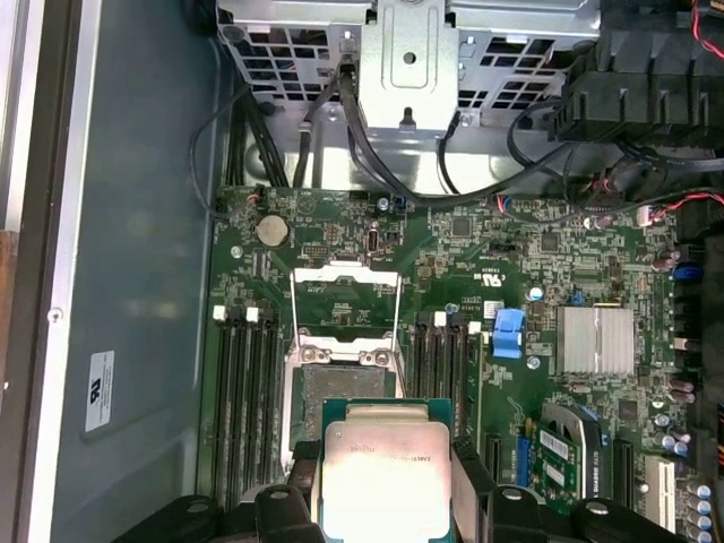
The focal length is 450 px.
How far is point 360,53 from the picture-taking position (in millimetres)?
221

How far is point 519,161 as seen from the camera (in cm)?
28.5

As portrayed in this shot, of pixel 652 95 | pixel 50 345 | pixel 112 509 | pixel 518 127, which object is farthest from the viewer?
pixel 518 127

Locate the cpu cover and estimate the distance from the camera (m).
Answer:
[345, 303], 0.290 m

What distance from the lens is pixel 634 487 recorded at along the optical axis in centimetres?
27.3

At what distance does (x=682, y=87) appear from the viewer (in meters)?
0.22

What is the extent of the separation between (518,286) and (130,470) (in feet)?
0.79

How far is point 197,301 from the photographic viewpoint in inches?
10.99

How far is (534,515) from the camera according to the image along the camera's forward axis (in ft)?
0.32

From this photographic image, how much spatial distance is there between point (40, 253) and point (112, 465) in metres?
0.10

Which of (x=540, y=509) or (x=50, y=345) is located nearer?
(x=540, y=509)

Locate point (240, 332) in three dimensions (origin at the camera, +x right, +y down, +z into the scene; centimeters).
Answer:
(-7.6, 3.5, 28.5)

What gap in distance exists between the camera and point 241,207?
287 millimetres

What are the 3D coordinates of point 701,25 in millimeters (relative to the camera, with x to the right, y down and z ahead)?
(168, -123, 218)

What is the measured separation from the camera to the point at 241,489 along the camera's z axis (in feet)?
0.91

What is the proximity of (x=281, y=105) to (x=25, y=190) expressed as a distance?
202 millimetres

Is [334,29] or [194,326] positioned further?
[194,326]

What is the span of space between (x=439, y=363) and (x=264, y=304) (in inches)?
4.64
